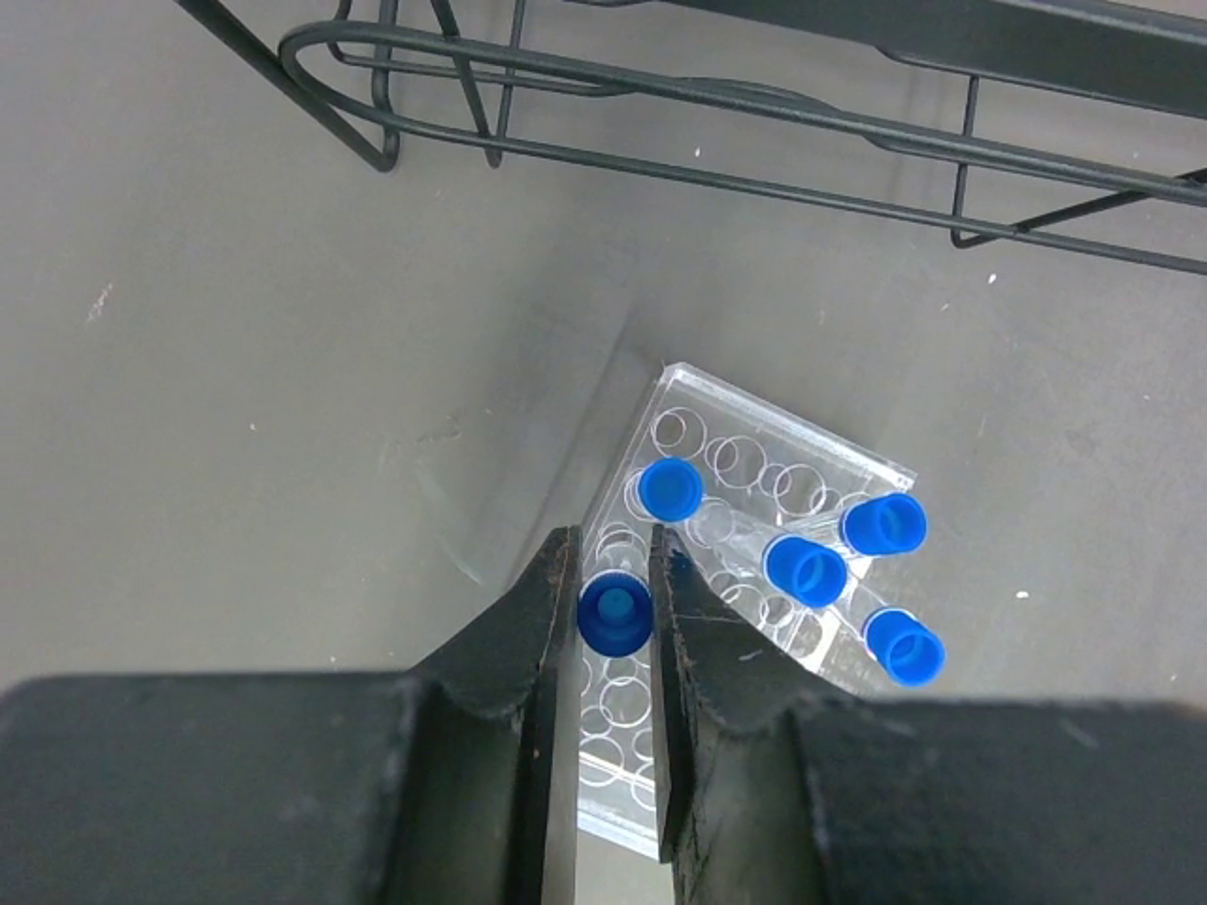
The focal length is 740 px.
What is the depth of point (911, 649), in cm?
15.7
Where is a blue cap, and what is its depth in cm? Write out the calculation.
Position in the image: (887, 526)
Edge pixels: (841, 533), (925, 519)
Apparent span = √((925 − 841)² + (533 − 519)²) = 85 px
Real span ≈ 1.8 cm
Distance = focal length × real span ÷ apparent span = 740 × 1.8 ÷ 85 = 15.7 cm
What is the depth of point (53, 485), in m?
0.229
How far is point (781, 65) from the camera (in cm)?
23.1
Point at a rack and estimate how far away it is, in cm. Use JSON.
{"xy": [1083, 48], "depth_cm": 8.6}
